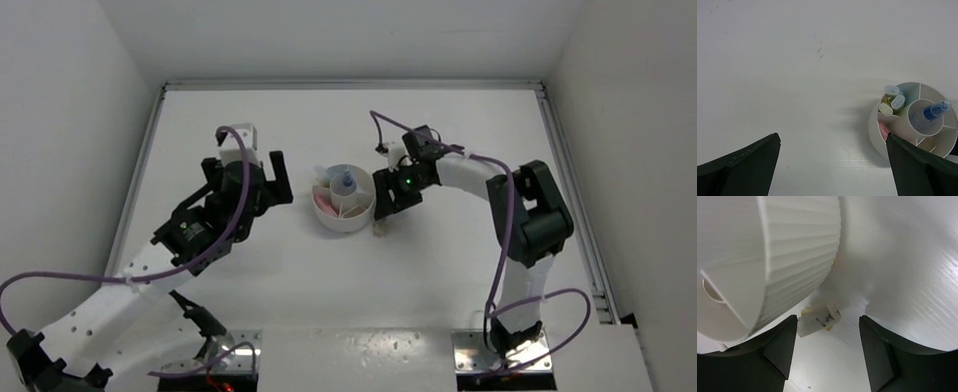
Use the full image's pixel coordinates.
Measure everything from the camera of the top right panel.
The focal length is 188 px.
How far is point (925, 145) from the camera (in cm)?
35.5
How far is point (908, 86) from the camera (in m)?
0.350
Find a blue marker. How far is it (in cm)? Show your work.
Location: (936, 110)
Opposite edges: (925, 116), (949, 103)
Apparent size = sqrt((949 - 925)**2 + (116 - 103)**2) = 27 px
True size ~ 4.3 cm
Depth = focal length * true size / apparent size = 188 * 4.3 / 27 = 29.9 cm
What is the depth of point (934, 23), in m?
0.510
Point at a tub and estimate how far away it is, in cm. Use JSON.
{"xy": [875, 131], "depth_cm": 33.9}
